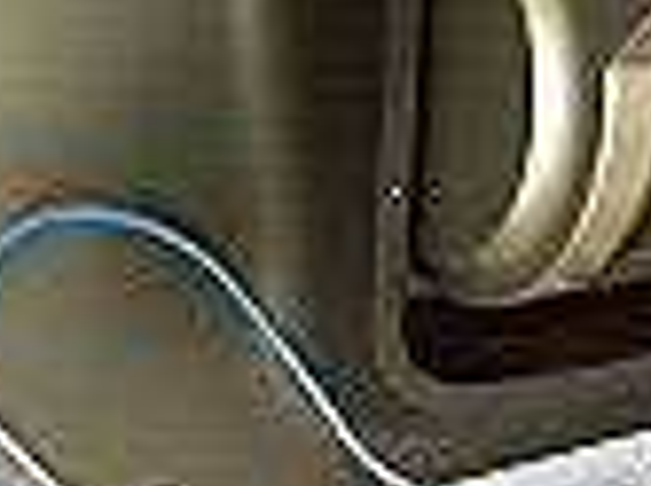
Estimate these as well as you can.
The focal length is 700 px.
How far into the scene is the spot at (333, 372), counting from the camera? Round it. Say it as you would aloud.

twenty-six centimetres

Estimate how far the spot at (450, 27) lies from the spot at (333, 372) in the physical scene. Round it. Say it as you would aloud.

thirteen centimetres

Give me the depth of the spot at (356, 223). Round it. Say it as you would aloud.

twenty-three centimetres

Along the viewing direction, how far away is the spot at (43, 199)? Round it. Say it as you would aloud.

twenty-one centimetres

